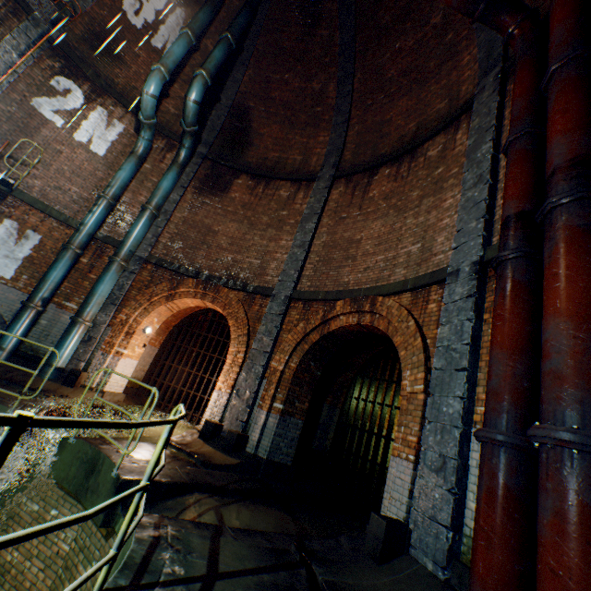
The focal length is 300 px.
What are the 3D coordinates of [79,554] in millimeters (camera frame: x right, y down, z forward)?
(-3343, 4016, 4582)

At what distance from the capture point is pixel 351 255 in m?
8.62

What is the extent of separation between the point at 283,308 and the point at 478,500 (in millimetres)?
6635

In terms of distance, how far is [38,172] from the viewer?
923 centimetres

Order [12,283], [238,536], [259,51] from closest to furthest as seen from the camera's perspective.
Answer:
[238,536]
[12,283]
[259,51]

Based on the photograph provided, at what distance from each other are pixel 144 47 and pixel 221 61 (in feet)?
11.5

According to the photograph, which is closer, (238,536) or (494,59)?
(238,536)

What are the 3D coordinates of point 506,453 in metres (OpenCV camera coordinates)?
(1.92, 1.44, 2.69)

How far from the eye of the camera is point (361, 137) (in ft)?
36.0

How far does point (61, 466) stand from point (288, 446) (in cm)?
469

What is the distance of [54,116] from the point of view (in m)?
9.55

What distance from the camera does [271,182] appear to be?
11.9m

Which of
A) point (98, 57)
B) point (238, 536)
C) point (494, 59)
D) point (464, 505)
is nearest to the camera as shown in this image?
point (464, 505)

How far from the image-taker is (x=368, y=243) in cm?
834

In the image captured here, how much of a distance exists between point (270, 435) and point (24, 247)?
9170mm

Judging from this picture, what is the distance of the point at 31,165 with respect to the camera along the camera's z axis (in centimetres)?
847

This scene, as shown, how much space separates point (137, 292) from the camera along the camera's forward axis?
10.0m

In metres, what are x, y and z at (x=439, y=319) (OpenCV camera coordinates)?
(2.58, 0.44, 5.31)

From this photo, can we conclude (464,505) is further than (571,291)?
Yes

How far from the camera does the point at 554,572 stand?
1.83m

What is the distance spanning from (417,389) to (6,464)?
24.9ft

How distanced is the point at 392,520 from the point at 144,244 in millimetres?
10325

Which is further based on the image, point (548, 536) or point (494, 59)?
point (494, 59)
